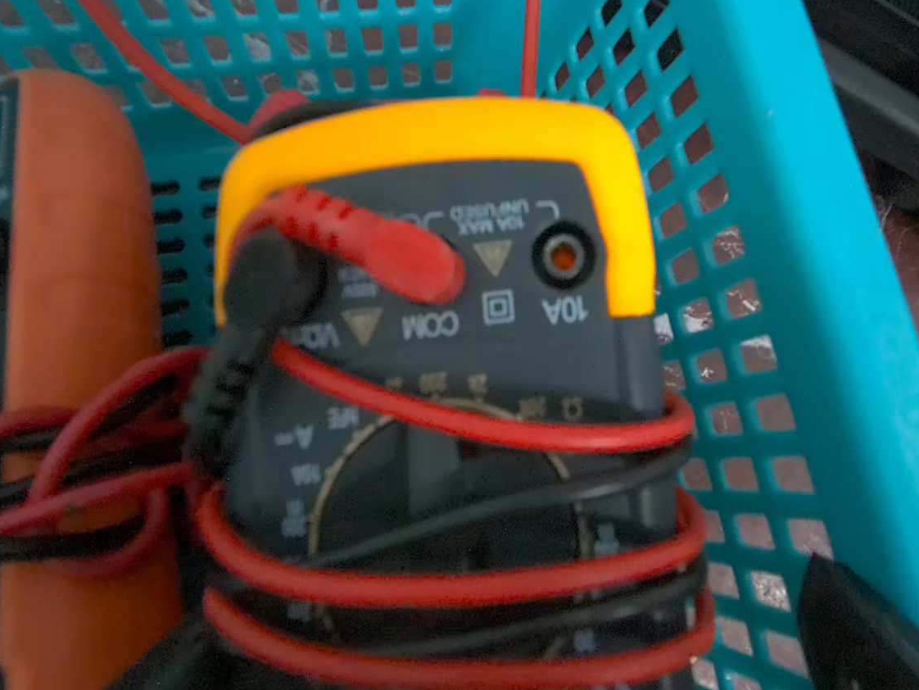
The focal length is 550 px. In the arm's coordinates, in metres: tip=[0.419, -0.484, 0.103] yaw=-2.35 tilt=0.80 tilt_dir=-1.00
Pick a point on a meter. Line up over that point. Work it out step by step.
Meter: at (526, 356)
Spot straight below the gripper: (540, 587)
Error right in the image: about -0.008 m
Error up in the image: about 0.033 m
Image right, in the arm's axes = (cos(yaw), sin(yaw)) = (cos(-2.35), sin(-2.35)) = (-0.703, -0.711)
Image up, in the arm's axes = (-sin(yaw), cos(yaw)) = (0.711, -0.703)
Move = error right * image right + error up * image up = -0.008 * (-0.703, -0.711) + 0.033 * (0.711, -0.703) = (0.029, -0.018) m
Target = tip + move = (0.419, -0.484) + (0.029, -0.018) = (0.448, -0.502) m
Distance to move = sqrt(0.029^2 + (-0.018)^2) = 0.034 m
Lined up before the move (within 0.02 m)? 0.034 >= 0.02, so no
